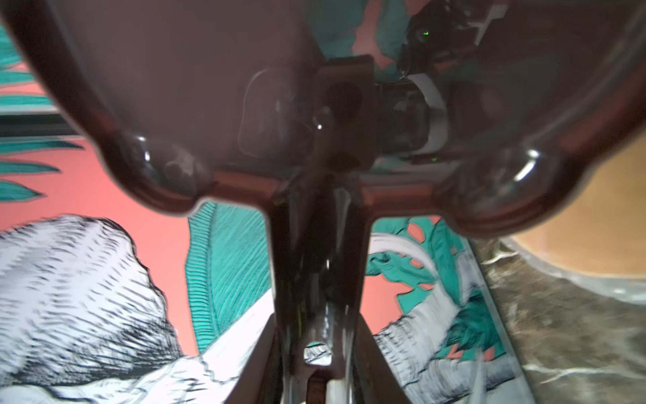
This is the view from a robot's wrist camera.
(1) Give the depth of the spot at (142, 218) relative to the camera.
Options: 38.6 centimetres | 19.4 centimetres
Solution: 38.6 centimetres
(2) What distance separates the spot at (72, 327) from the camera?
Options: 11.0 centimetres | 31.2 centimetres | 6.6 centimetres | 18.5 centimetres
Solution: 31.2 centimetres
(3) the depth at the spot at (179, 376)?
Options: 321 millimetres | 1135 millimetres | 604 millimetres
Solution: 321 millimetres
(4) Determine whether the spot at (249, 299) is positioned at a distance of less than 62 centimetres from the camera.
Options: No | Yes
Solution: Yes
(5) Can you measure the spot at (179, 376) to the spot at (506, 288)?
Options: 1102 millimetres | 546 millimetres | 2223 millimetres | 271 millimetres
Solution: 546 millimetres
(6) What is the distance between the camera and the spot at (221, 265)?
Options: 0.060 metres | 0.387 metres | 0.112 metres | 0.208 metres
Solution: 0.387 metres
